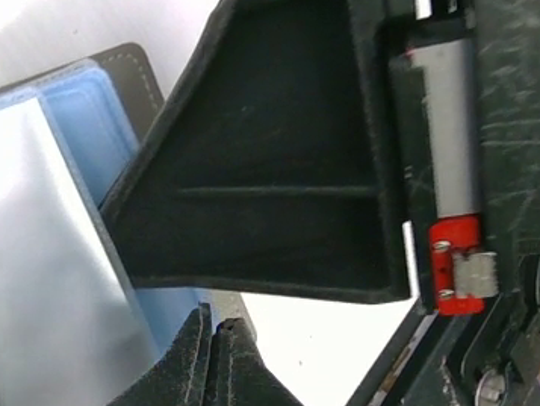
The picture puts the spot at pixel column 86, row 297 at a depth of 13.8 centimetres.
Relative to the camera, the spot at pixel column 111, row 190 sits at a depth of 13.6 centimetres.
The distance of the spot at pixel column 111, row 190 from the spot at pixel column 27, row 15 is about 7.1 centimetres.
The camera sees the spot at pixel column 524, row 294 at a depth of 34.3 centimetres.
Measured in 3D, the distance from the spot at pixel column 86, row 297 to the spot at pixel column 49, row 29 is 8.6 centimetres.
The picture puts the spot at pixel column 27, row 15 at a depth of 17.3 centimetres.
The spot at pixel column 49, row 29 is at a depth of 17.7 centimetres.
